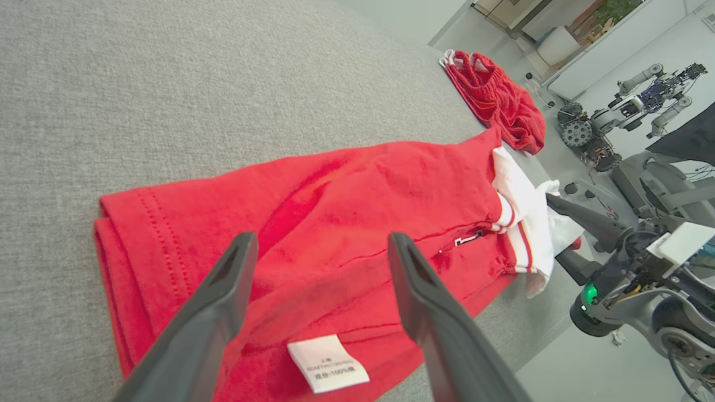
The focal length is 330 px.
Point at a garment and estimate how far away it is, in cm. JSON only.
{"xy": [500, 103], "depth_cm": 44.7}
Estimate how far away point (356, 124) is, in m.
0.254
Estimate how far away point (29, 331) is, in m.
0.107
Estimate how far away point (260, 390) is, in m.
0.128
